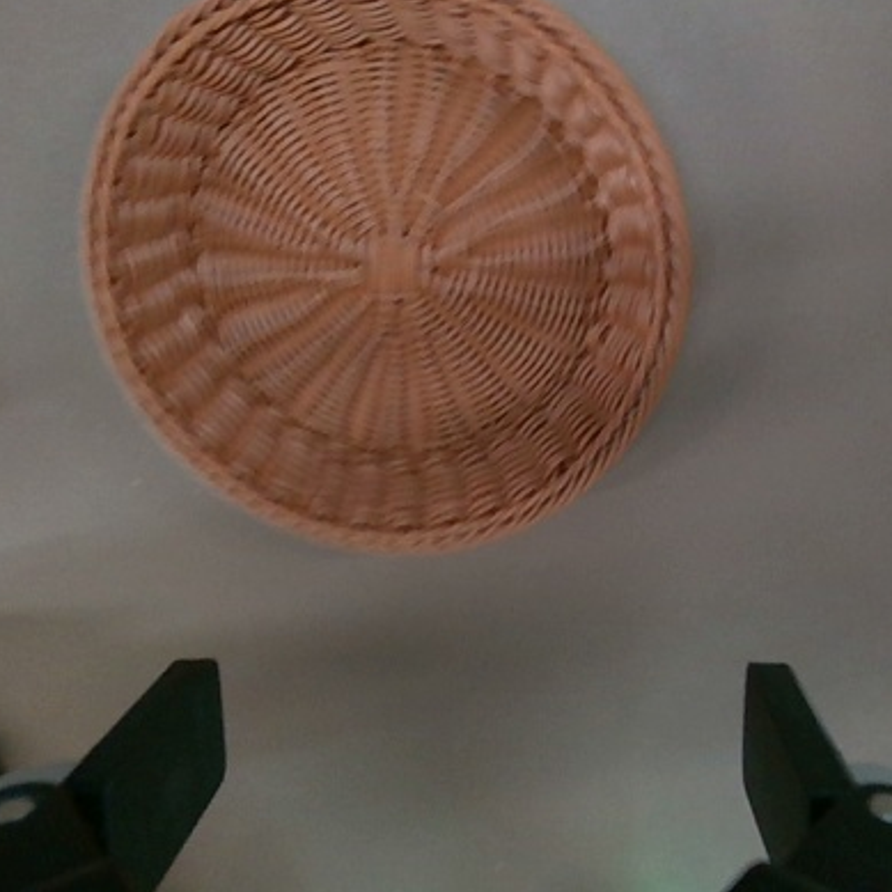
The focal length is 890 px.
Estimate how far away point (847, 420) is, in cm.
50.9
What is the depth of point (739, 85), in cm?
45.2
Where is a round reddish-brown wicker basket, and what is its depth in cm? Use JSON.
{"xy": [386, 246], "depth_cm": 46.6}
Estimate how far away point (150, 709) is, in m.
0.13
